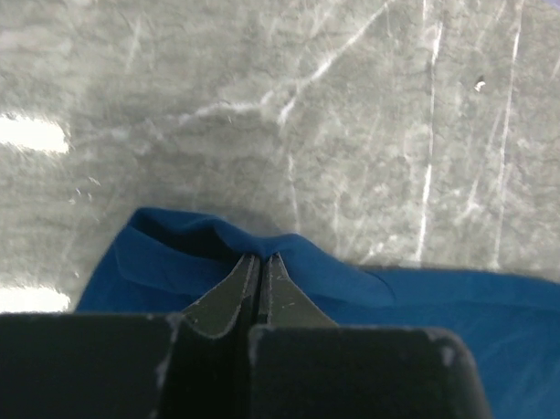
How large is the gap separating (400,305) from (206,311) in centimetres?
25.6

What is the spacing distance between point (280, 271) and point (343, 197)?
0.160 meters

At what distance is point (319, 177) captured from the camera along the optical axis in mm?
252

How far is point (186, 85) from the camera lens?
203 millimetres

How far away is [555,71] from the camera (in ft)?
1.160

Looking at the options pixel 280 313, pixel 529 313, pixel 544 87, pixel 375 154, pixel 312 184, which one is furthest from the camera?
pixel 529 313

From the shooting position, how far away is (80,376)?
30 millimetres

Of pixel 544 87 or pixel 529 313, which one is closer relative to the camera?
pixel 544 87

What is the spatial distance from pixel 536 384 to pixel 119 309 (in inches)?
18.40

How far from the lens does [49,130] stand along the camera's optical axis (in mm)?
178

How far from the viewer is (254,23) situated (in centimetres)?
21.4

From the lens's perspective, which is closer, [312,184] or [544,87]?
[312,184]

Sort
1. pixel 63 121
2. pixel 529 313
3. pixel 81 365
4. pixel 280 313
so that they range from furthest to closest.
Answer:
pixel 529 313 > pixel 63 121 > pixel 280 313 > pixel 81 365

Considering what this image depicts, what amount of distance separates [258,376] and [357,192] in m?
0.248

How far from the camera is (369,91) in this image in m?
0.259

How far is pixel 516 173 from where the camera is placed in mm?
352

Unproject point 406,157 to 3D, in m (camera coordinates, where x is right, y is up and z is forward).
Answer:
(0.100, 0.041, 0.285)

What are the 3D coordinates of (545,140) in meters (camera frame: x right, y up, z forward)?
(0.273, 0.071, 0.365)

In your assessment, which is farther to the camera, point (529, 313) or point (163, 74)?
point (529, 313)

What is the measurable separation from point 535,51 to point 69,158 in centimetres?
40.0

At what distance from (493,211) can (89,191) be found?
1.139 ft

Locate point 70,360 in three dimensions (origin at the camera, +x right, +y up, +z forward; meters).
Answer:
(-0.018, -0.013, 0.031)

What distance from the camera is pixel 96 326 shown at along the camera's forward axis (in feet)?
0.109
